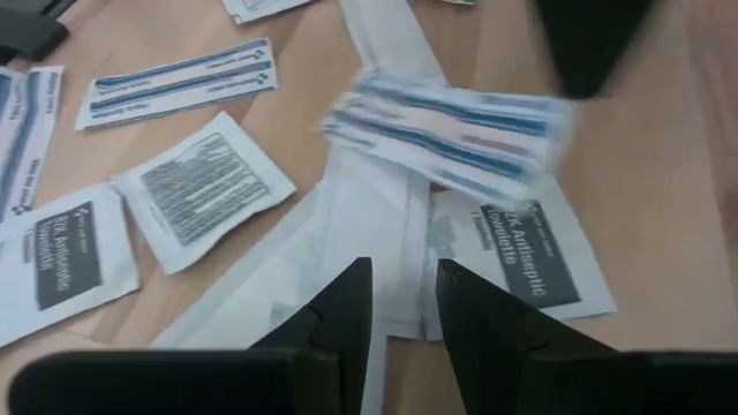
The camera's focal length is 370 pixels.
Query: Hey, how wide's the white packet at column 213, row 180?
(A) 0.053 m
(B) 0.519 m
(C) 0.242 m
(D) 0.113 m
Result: (A)
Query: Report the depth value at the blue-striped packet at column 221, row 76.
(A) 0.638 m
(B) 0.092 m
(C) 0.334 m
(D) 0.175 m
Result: (D)
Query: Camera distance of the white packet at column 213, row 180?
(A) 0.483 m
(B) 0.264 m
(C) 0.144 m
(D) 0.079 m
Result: (C)
